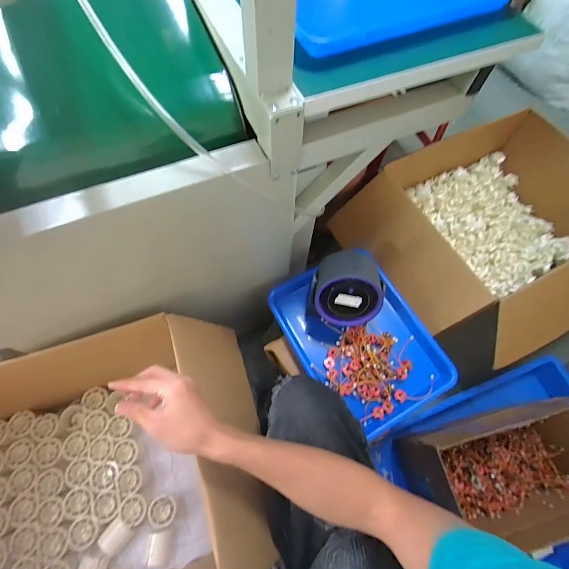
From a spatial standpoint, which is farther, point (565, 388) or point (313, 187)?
point (565, 388)

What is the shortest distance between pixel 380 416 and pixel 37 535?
2.369ft

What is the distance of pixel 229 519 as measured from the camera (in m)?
0.433

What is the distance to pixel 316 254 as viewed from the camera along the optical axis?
103.6cm

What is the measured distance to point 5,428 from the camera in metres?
0.705

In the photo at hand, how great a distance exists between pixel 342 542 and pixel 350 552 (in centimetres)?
1.4

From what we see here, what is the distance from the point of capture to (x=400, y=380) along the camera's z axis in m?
0.596

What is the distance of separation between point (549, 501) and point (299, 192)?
89.7 centimetres

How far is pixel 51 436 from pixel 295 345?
59.1cm

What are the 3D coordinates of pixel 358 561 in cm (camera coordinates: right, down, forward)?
(10.1, 37.7, 42.7)

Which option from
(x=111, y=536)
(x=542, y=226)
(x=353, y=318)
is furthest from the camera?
(x=542, y=226)

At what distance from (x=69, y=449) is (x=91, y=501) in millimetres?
120

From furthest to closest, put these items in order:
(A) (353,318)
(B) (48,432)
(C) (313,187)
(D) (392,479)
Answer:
(D) (392,479) → (B) (48,432) → (A) (353,318) → (C) (313,187)

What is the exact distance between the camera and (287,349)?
24.97 inches

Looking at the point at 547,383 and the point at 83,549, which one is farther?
the point at 547,383

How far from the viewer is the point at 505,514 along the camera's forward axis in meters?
0.745

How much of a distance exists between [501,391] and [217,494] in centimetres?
95.4

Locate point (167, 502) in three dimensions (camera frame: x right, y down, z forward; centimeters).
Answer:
(-24.6, 45.9, 66.1)

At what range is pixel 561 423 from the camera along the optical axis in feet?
2.268

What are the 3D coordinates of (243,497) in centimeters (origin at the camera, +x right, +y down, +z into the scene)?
(-6.2, 32.3, 47.6)

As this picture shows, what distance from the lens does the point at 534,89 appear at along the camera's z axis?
1367 millimetres

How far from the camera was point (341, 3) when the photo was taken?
443mm

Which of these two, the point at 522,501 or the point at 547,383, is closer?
the point at 522,501
